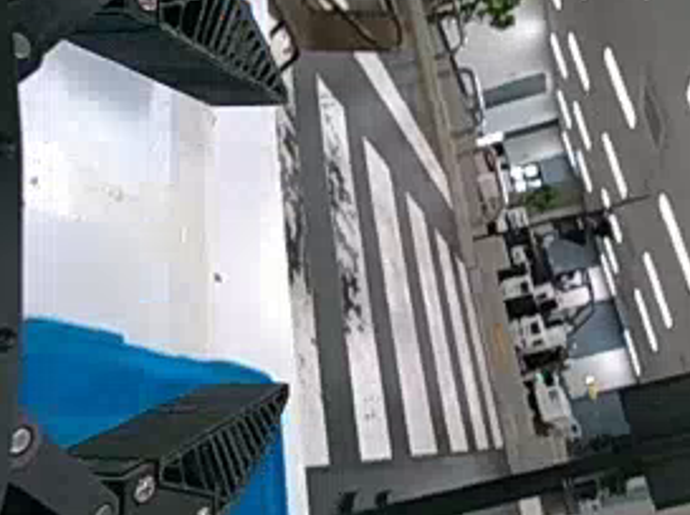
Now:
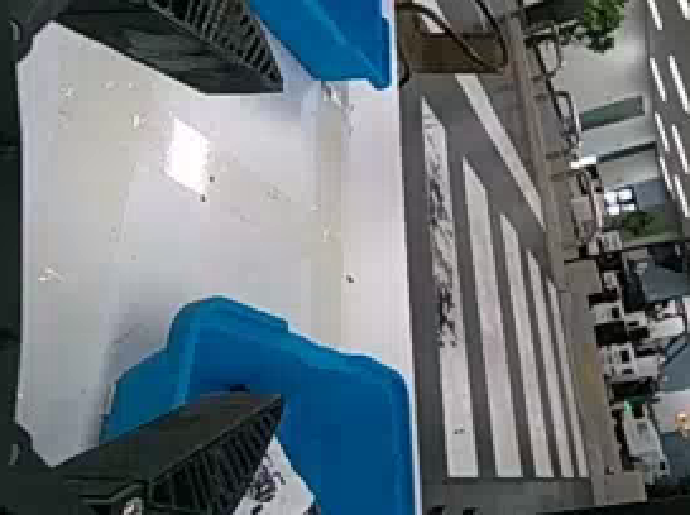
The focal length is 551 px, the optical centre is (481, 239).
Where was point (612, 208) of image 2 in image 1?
[519, 184]
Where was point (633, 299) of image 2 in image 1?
[540, 272]
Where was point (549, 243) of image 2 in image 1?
[457, 221]
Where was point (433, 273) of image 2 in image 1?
[336, 258]
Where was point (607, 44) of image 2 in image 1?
[508, 21]
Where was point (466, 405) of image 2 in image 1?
[376, 388]
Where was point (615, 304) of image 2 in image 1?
[524, 278]
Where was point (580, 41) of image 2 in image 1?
[481, 18]
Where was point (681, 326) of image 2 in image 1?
[586, 296]
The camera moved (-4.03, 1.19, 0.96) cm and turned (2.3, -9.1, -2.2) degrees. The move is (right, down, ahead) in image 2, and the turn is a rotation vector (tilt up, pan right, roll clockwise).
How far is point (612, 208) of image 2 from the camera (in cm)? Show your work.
In image 1: (519, 184)
Lens distortion: small
With the camera's turn undone = (519, 184) rotated by (-2.3, 9.1, 2.2) degrees = (610, 208)
Disparity in x = 610 - 612 = -2 px, too small to triangulate
Depth: about 778.0 cm
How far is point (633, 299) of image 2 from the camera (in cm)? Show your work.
In image 1: (540, 272)
Lens distortion: small
With the camera's turn undone = (540, 272) rotated by (-2.3, 9.1, 2.2) degrees = (629, 300)
Disparity in x = 629 - 633 = -4 px, too small to triangulate
Depth: about 898.1 cm
